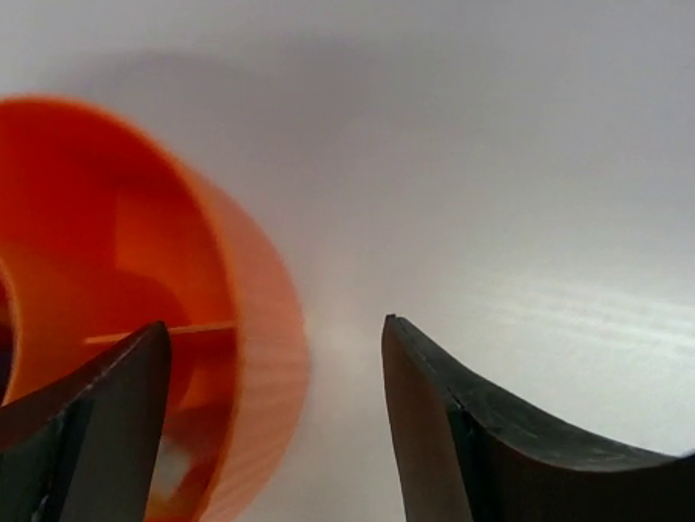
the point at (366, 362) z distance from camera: 0.236 metres
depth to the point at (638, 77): 0.239 metres
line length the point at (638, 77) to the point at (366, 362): 0.150 metres
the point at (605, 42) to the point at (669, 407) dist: 0.138 metres
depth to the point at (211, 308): 0.230 metres
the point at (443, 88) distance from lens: 0.251 metres
